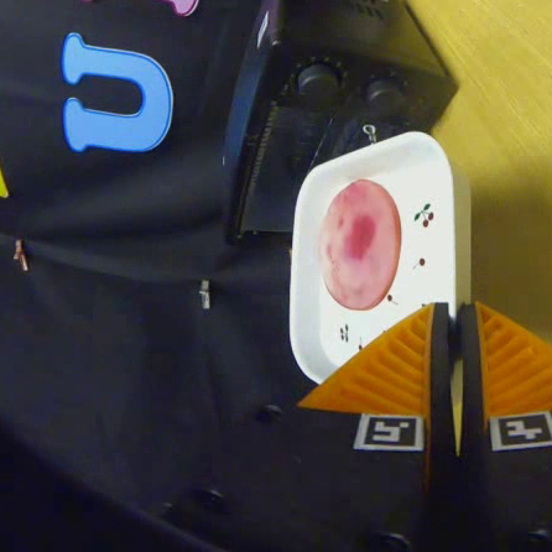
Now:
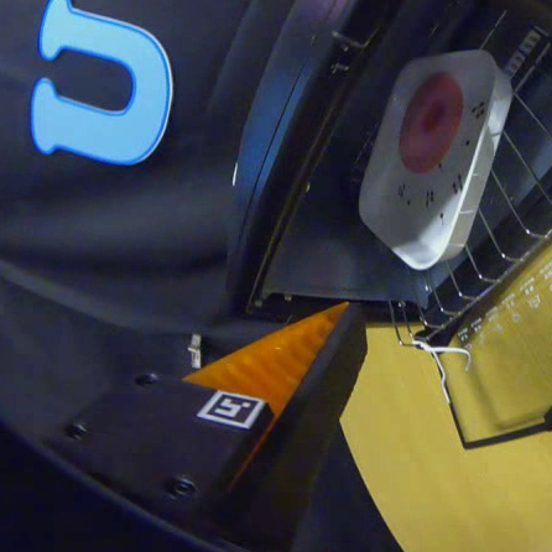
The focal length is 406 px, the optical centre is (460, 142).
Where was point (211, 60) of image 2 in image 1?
[198, 70]
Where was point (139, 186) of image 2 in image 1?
[152, 168]
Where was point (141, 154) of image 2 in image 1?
[154, 142]
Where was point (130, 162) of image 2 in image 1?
[146, 149]
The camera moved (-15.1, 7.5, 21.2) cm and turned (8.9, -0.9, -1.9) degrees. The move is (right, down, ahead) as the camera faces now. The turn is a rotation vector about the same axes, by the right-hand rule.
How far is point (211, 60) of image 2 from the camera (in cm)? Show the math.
Match in image 1: (198, 70)
Lens distortion: too large to triangulate
Depth ≈ 56.3 cm
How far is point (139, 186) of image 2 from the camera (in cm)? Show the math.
Match in image 1: (152, 168)
Lens distortion: too large to triangulate
Depth ≈ 60.0 cm
